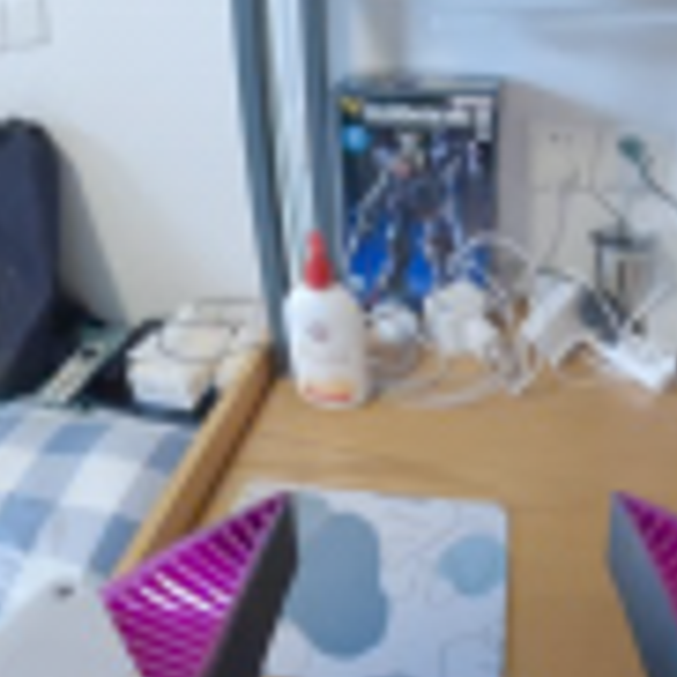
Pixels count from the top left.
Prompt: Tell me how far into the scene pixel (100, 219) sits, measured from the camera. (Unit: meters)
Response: About 1.070 meters

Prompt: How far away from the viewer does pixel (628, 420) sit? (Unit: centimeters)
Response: About 66.7 centimeters

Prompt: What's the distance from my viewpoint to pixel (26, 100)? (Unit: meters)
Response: About 0.983 meters

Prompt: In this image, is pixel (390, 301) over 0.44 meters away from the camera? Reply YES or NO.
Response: YES

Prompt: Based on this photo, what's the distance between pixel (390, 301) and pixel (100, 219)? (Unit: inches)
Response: About 21.6 inches

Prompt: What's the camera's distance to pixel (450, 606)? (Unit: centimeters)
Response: About 51.7 centimeters

